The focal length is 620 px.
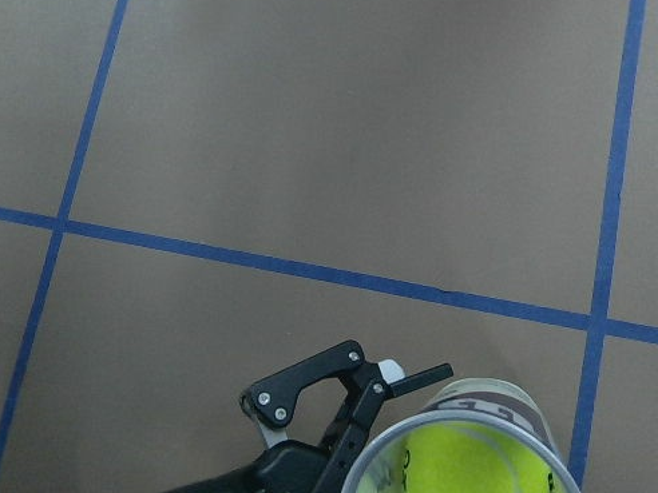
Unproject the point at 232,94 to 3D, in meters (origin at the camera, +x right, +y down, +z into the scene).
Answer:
(-0.074, -0.116, 0.472)

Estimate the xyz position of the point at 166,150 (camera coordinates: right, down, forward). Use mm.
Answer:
(-125, -74, 479)

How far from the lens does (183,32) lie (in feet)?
1.618

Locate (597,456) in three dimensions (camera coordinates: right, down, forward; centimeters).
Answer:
(16.0, 12.5, 36.3)

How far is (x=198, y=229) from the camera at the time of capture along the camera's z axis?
0.461 meters

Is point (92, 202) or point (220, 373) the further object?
point (92, 202)

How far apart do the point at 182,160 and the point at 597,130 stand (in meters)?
0.297

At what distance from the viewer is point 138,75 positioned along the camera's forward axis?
49.8 cm

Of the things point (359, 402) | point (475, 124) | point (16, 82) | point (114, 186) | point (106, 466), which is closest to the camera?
point (359, 402)

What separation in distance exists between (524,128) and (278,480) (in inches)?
10.74

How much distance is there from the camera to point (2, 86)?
1.751ft

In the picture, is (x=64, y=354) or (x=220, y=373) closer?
(x=220, y=373)

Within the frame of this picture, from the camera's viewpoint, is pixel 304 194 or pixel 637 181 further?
pixel 304 194

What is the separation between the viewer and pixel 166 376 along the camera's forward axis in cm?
44.8

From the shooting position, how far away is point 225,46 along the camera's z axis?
48.1cm

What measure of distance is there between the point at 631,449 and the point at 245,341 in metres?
0.255

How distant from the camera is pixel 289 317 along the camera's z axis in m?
0.430

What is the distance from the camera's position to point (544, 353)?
14.98 inches

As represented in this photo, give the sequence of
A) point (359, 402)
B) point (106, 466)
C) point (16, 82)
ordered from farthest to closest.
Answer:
point (16, 82) → point (106, 466) → point (359, 402)

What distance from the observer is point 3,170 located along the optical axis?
0.518m

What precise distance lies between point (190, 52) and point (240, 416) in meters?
0.280

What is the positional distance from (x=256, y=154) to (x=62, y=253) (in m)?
0.173

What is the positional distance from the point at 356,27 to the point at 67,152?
25.1cm
